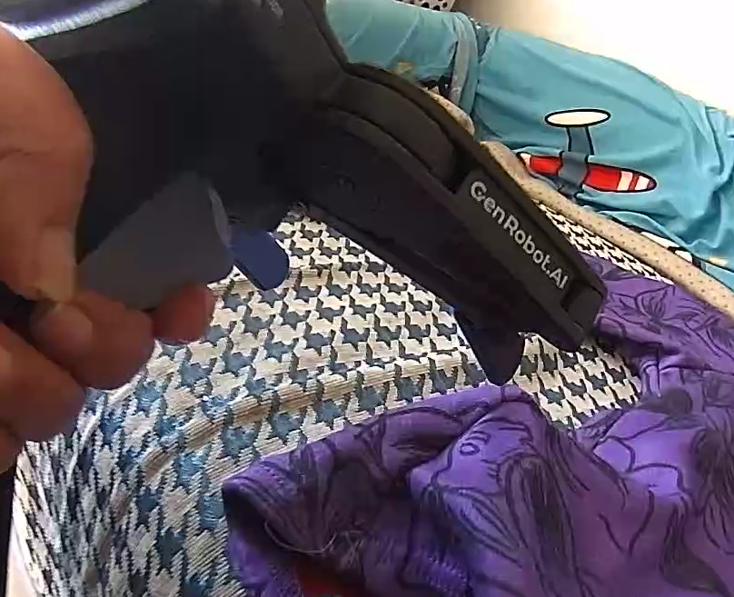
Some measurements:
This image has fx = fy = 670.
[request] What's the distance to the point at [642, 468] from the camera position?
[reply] about 10.7 inches
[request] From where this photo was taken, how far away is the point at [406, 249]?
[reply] about 6.6 inches
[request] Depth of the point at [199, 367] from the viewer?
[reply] about 11.7 inches
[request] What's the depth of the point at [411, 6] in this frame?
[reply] about 30.3 inches
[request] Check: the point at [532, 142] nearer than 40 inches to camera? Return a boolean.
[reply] true
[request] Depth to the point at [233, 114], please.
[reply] about 5.2 inches
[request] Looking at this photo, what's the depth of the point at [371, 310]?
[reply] about 14.9 inches
